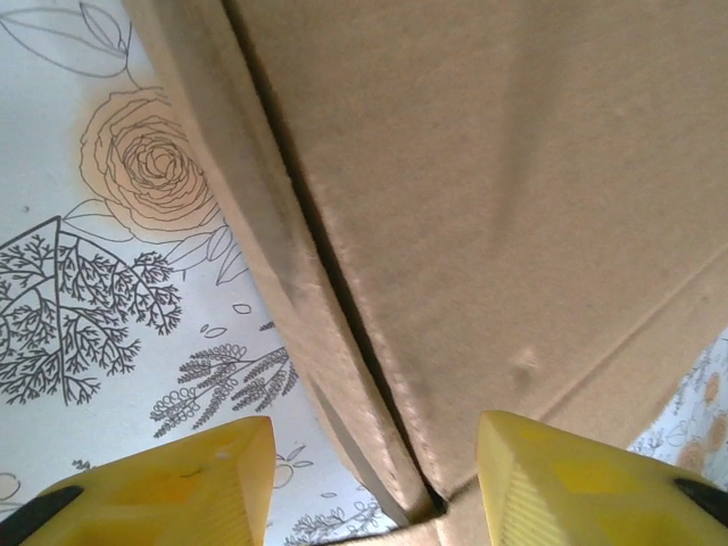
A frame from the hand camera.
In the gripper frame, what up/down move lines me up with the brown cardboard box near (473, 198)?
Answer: 4.1 centimeters up
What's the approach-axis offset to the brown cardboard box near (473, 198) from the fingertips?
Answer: about 3.7 centimeters
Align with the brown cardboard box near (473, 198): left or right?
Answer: right
